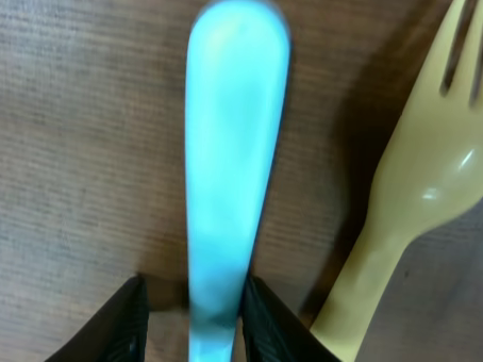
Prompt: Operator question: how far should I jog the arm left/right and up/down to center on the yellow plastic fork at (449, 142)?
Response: 5.4 centimeters right, then 4.6 centimeters up

